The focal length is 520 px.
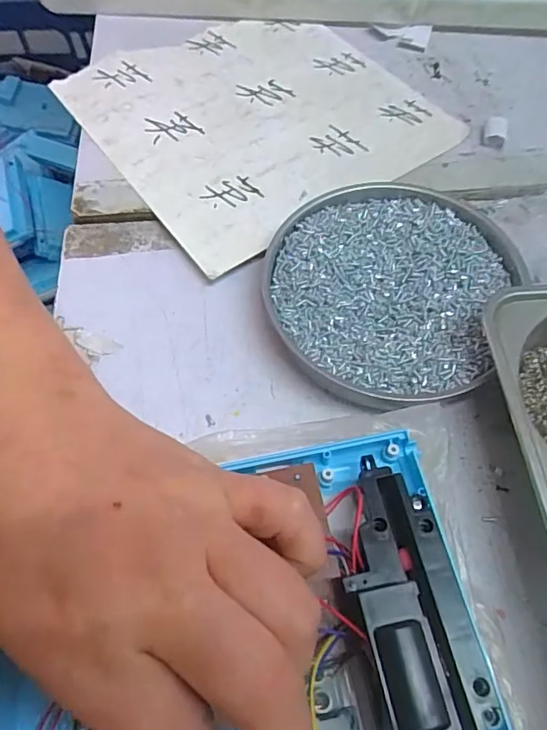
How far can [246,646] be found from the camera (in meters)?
0.133

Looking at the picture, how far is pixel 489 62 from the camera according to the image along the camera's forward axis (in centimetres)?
39.6

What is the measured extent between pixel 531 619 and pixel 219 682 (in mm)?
157

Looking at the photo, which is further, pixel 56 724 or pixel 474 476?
pixel 474 476

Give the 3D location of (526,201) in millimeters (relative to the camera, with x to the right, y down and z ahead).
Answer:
(160, -103, 332)

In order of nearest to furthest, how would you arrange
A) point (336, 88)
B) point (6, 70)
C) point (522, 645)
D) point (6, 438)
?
point (6, 438), point (522, 645), point (336, 88), point (6, 70)

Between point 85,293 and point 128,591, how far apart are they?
0.684ft

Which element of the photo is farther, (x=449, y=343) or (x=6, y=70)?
(x=6, y=70)

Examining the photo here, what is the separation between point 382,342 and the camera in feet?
0.899

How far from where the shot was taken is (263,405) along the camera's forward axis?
0.270 m

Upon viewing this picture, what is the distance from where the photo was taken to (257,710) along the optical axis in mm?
126

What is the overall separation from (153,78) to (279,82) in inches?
3.65

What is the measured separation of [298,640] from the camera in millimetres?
140

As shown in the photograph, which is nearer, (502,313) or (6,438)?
(6,438)

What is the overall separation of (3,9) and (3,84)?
118 mm

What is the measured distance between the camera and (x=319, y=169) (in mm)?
340

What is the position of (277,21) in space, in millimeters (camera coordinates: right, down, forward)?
(3, -275, 420)

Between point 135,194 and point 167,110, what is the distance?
3.15 inches

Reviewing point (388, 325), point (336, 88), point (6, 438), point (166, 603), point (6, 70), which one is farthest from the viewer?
point (6, 70)

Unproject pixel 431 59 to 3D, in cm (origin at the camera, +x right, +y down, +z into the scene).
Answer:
(12.0, -23.2, 39.9)

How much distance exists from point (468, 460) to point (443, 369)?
0.149 feet

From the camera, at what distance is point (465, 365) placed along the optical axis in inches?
10.12

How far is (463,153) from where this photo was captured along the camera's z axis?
1.141 ft
